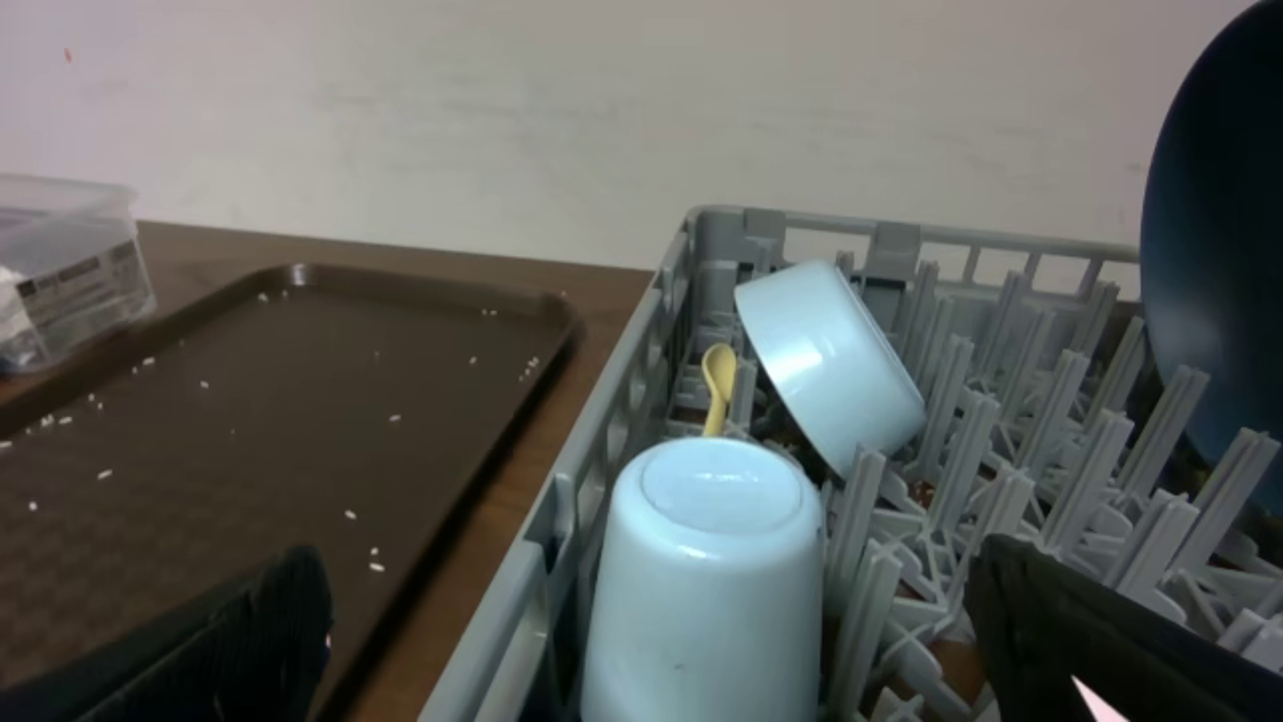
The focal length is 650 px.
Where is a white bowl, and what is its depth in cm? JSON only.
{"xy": [830, 362], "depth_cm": 28.5}
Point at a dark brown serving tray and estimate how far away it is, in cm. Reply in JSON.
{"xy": [305, 408], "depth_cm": 41.4}
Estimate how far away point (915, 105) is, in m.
0.52
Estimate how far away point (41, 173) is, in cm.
70.4
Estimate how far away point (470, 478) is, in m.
0.36
